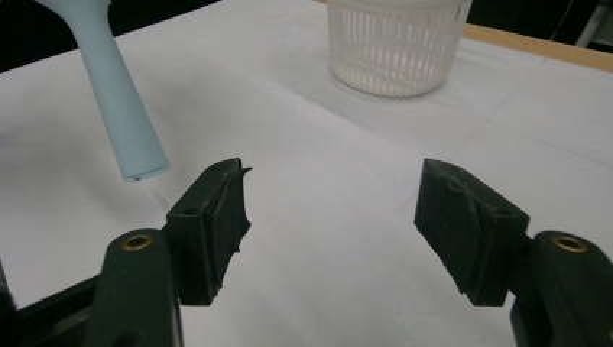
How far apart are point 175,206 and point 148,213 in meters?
0.173

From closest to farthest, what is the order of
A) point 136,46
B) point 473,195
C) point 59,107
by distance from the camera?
point 473,195
point 59,107
point 136,46

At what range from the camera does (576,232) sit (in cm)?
19.1

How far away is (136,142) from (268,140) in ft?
0.367

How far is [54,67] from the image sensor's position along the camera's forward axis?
0.411 metres

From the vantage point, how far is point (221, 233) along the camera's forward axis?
0.267ft

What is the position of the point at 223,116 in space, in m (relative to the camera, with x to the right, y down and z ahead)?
(-0.080, -0.057, 0.306)

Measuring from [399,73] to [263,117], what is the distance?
0.433ft

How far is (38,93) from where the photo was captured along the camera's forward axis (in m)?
0.366

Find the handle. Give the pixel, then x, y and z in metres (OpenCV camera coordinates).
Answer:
[123,109], at (-0.109, -0.039, 0.186)

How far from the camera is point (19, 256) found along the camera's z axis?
0.209m

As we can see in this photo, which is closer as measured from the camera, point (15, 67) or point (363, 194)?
point (363, 194)

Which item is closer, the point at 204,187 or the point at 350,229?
the point at 204,187

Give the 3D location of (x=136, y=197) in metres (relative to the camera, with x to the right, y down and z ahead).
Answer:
(-0.129, 0.018, 0.239)

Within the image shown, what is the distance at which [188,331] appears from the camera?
16.7cm

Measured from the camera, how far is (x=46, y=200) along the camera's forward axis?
244mm

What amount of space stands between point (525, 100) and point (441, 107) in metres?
0.078

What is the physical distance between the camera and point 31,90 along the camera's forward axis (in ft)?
1.216
